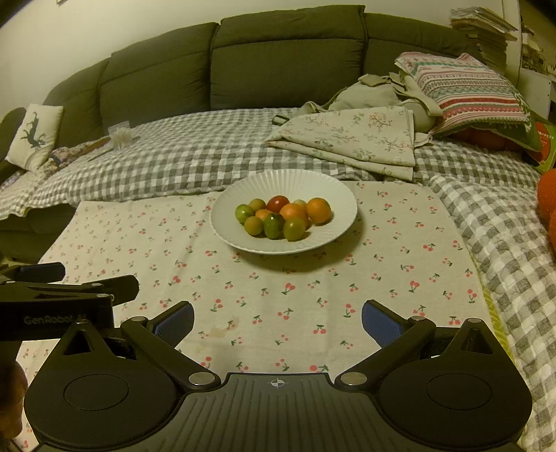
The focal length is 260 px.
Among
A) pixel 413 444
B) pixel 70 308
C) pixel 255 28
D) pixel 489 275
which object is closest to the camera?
pixel 413 444

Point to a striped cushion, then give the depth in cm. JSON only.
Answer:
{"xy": [466, 87], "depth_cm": 42.5}

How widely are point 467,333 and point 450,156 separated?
0.53 m

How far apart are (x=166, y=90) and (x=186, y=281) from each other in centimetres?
90.1

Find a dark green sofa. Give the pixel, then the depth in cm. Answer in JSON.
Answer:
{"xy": [285, 58], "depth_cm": 75.4}

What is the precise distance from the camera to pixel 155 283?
0.33 metres

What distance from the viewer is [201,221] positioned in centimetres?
42.1

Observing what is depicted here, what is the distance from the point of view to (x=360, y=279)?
0.999 ft

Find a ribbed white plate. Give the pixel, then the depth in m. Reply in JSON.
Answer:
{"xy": [283, 184], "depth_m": 0.444}

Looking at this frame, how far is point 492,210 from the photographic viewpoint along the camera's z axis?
285 millimetres

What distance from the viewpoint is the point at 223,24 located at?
2.569 feet

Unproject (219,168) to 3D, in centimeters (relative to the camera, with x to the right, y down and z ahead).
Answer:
(-11.8, -14.2, 48.8)

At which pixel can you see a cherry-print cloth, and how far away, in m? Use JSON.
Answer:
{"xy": [312, 296], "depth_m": 0.295}

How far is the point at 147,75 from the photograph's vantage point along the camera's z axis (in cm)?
83.1

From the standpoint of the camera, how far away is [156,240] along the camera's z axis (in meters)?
0.40

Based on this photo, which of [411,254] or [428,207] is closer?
[411,254]

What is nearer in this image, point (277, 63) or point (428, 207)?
point (428, 207)

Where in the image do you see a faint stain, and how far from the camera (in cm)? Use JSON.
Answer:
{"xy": [218, 331], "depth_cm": 26.8}

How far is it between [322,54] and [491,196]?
737mm

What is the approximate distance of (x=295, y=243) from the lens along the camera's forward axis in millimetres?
336

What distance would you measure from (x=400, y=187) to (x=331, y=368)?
32.9 cm

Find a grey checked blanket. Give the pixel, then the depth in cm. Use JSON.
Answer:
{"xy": [181, 160], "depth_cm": 50.4}

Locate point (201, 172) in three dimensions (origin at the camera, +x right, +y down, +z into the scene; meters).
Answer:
(-0.155, -0.136, 0.488)
